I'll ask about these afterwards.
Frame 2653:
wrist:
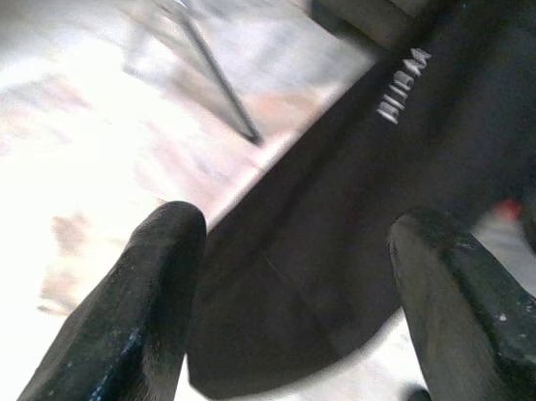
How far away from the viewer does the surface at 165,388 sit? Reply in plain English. 66 mm or so.
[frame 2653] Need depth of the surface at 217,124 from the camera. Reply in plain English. Approximately 952 mm.
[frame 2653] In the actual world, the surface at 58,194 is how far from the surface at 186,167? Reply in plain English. Close to 284 mm.
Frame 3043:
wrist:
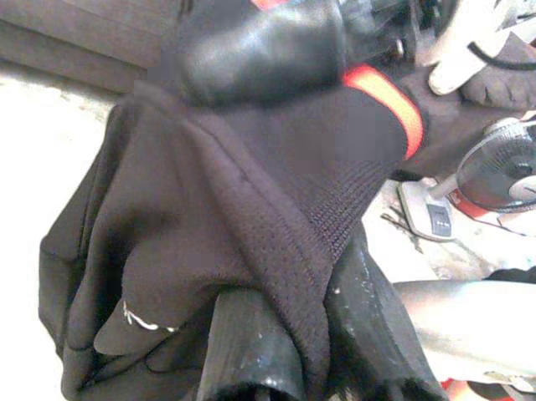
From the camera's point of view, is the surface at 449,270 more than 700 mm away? yes
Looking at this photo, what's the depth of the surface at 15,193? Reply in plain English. Its depth is about 772 mm.
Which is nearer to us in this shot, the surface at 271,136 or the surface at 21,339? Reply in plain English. The surface at 271,136 is nearer the lens.
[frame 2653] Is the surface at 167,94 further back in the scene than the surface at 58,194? yes
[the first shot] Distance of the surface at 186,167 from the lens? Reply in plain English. The depth is 897 mm.
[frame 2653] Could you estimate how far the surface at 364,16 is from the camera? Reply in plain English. 949 mm.
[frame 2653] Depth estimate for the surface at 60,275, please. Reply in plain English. Close to 774 mm.
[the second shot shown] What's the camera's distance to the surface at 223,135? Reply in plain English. Around 79 mm.
